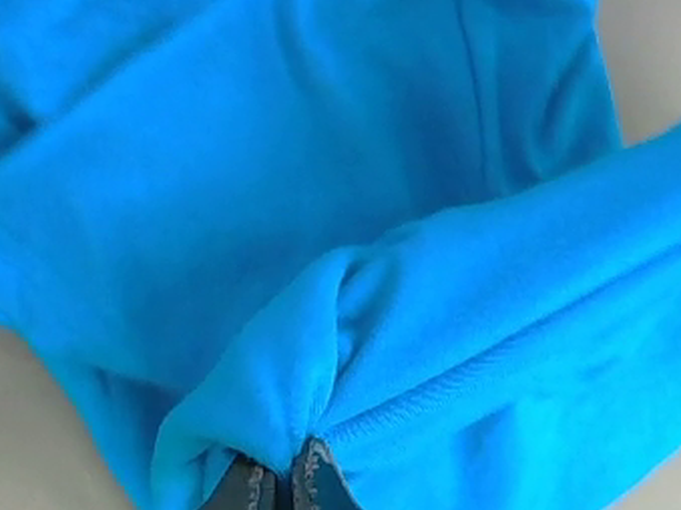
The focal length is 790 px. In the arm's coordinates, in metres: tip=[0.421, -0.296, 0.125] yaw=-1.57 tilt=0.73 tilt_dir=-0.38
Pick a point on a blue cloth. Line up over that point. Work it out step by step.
Blue cloth: at (276, 157)
Spot straight below the gripper: (200, 374)
Offset right in the picture ≈ 0.026 m
Offset up in the picture ≈ 0.061 m
Picture right, in the arm's axes = (cos(yaw), sin(yaw)) = (cos(-1.57), sin(-1.57)) = (0.001, -1.000)
Picture up, in the arm's axes = (-sin(yaw), cos(yaw)) = (1.000, 0.001)
Move = offset right × picture right + offset up × picture up = 0.026 × (0.001, -1.000) + 0.061 × (1.000, 0.001) = (0.061, -0.026) m
New position = tip + move = (0.421, -0.296) + (0.061, -0.026) = (0.482, -0.322) m
Length of the move = √(0.061² + (-0.026)²) = 0.066 m
Already lined up (within 0.02 m)? 0.066 ≥ 0.02, so no
